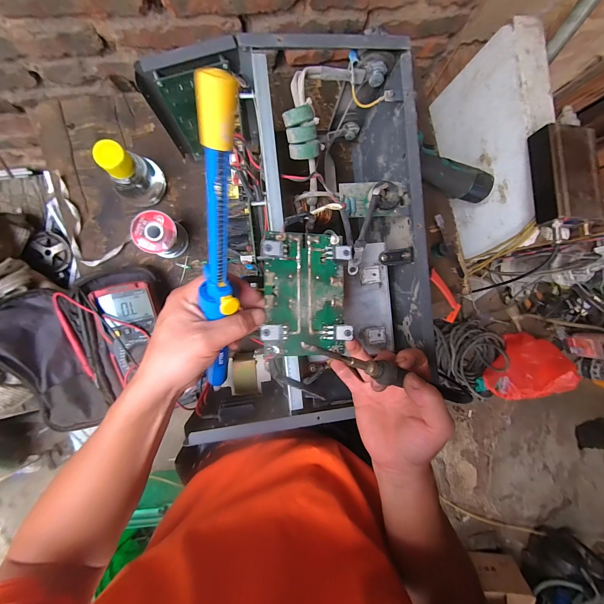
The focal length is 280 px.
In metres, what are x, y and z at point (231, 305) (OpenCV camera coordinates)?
(-0.058, 0.003, 0.240)

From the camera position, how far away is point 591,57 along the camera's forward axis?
1.821ft

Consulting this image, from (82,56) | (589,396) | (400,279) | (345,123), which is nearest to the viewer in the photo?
(400,279)

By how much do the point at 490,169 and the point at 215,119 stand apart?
0.553 meters

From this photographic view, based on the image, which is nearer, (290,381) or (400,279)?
(290,381)

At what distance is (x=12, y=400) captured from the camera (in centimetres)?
43.8

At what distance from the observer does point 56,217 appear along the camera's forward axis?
0.477 metres

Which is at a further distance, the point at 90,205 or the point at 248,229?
the point at 90,205

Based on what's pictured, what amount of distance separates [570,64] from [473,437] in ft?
4.691

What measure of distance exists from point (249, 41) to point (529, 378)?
1475 millimetres

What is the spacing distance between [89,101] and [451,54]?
32.11 inches

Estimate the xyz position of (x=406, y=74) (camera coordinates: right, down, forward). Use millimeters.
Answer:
(122, -265, 329)

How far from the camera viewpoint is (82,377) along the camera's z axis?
18.92 inches

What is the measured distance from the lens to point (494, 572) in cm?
126.3

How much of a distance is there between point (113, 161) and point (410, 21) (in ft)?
2.170

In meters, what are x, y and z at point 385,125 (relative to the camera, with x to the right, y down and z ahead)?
(0.122, -0.256, 0.411)

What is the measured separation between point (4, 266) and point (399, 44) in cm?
59.5

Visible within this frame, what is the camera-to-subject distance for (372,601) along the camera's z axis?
22.4cm

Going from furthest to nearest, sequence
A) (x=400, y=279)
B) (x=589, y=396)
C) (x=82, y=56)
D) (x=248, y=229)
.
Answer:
(x=589, y=396)
(x=82, y=56)
(x=400, y=279)
(x=248, y=229)

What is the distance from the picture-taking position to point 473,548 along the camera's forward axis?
1.386 metres

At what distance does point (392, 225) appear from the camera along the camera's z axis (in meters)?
0.421

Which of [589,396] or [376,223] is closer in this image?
[376,223]

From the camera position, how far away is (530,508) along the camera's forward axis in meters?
1.388
